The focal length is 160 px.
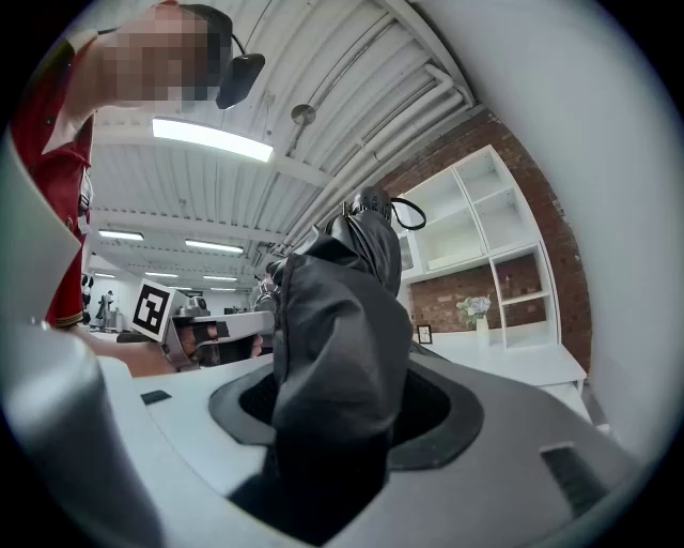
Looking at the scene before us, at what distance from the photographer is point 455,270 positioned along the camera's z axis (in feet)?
3.272

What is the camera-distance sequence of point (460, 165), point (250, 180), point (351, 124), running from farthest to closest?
point (250, 180), point (351, 124), point (460, 165)

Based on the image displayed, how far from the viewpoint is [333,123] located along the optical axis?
4.531 feet

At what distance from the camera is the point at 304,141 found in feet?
5.086

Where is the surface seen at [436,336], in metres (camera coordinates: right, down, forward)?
(0.705, 0.484, 1.097)

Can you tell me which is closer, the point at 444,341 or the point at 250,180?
the point at 444,341

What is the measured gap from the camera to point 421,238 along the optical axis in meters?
1.125

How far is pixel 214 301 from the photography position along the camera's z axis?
405.6 cm

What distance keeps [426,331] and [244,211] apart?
3.306 meters

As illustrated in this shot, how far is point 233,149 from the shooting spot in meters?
1.118

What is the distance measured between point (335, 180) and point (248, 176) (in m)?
1.280

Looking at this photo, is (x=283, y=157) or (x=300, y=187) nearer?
(x=283, y=157)

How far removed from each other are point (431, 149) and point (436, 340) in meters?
1.777

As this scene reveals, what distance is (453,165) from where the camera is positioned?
85.6cm

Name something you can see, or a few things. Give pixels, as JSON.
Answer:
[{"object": "umbrella", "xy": [337, 344]}]

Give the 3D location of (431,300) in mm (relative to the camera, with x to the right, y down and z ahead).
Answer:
(719, 223, 1240)

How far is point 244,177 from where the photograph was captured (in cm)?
188.9

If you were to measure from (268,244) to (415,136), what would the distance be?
12.264ft
